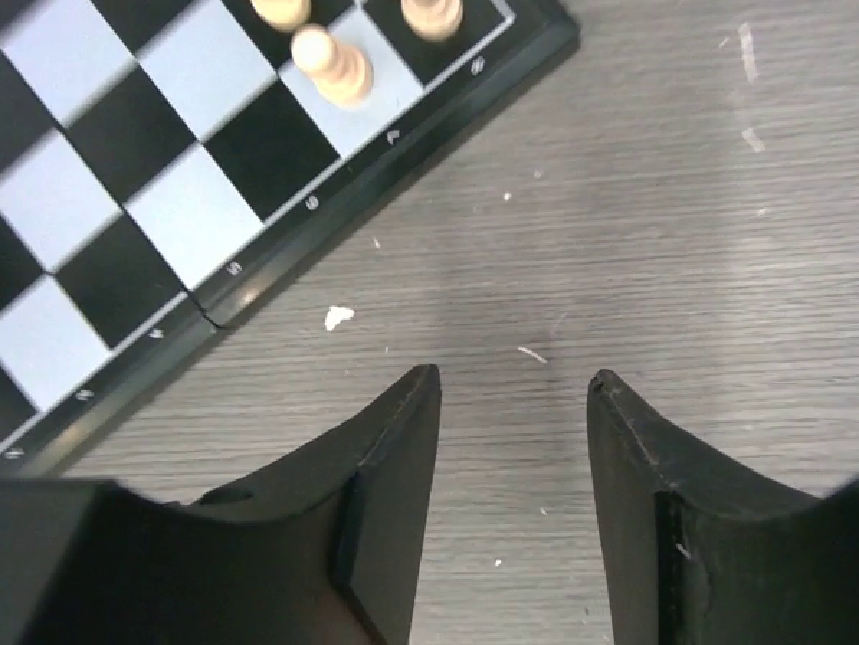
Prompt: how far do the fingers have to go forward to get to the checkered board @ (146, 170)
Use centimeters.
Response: 7.2

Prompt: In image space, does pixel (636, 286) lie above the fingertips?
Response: Yes.

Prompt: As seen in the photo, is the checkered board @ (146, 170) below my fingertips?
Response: No.

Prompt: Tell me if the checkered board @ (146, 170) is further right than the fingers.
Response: No.

